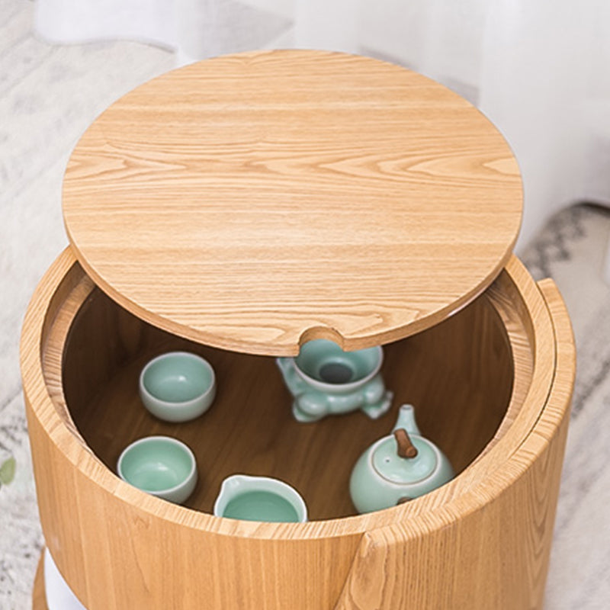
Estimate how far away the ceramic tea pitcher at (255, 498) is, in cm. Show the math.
Opposite edges: (215, 501), (307, 511)
Real size ≈ 7.8 cm
Apparent size = √((307 − 215)² + (511 − 501)²) = 93 px
Focal length ≈ 2020 px
Depth = focal length × real size ÷ apparent size = 2020 × 7.8 ÷ 93 = 169.4 cm
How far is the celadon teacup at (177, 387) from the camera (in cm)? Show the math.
Opposite edges: (138, 387), (216, 387)
Real size ≈ 7.0 cm
Apparent size = 216 − 138 = 78 px
Depth = focal length × real size ÷ apparent size = 2020 × 7.0 ÷ 78 = 181.3 cm
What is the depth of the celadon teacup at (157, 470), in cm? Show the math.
Opposite edges: (117, 470), (197, 470)
Real size ≈ 7.1 cm
Apparent size = 197 − 117 = 80 px
Depth = focal length × real size ÷ apparent size = 2020 × 7.1 ÷ 80 = 179.3 cm
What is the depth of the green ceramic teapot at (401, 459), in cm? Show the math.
Opposite edges: (353, 506), (439, 449)
Real size ≈ 8.8 cm
Apparent size = √((439 − 353)² + (506 − 449)²) = 103 px
Depth = focal length × real size ÷ apparent size = 2020 × 8.8 ÷ 103 = 172.6 cm
